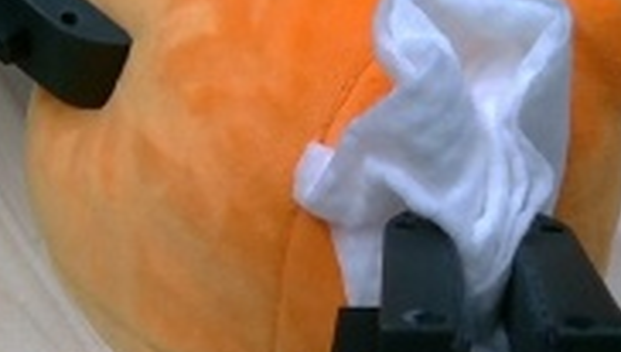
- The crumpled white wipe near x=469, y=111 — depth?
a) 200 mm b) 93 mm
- b
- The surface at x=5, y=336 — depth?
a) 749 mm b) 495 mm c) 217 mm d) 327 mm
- c
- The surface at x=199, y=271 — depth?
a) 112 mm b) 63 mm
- a
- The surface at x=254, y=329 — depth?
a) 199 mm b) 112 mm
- b
